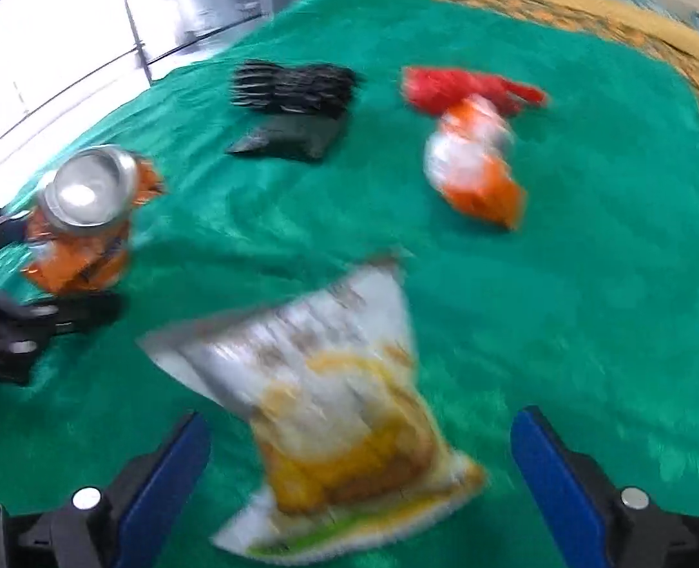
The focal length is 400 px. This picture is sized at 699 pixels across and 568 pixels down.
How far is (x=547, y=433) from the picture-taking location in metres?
0.088

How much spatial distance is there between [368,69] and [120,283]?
1.037ft

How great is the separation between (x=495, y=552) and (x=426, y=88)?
0.987ft

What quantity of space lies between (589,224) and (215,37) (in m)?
2.146

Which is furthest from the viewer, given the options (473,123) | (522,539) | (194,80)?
(194,80)

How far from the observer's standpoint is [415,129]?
0.905 ft

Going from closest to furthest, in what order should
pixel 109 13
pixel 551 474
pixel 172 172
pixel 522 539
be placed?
pixel 551 474, pixel 522 539, pixel 172 172, pixel 109 13

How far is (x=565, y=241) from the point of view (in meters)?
0.190

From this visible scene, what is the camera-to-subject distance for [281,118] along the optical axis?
271mm

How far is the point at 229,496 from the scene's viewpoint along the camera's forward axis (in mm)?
120

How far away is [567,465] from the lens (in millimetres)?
74

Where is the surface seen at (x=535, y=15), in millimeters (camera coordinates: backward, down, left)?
(-611, -561, -374)

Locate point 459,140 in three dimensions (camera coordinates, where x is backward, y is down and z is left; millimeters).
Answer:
(-205, -80, -61)

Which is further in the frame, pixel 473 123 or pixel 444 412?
pixel 473 123

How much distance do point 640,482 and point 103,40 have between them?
330.3 centimetres

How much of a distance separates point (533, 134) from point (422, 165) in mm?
104

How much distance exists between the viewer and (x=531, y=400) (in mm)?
135

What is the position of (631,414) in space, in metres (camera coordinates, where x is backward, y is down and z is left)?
(-0.123, 0.050, -0.113)

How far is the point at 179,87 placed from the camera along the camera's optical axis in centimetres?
39.9

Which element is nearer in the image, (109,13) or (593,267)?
(593,267)

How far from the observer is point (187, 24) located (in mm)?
2258

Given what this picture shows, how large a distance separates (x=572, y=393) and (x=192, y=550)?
0.154 metres

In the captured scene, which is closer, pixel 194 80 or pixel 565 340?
pixel 565 340
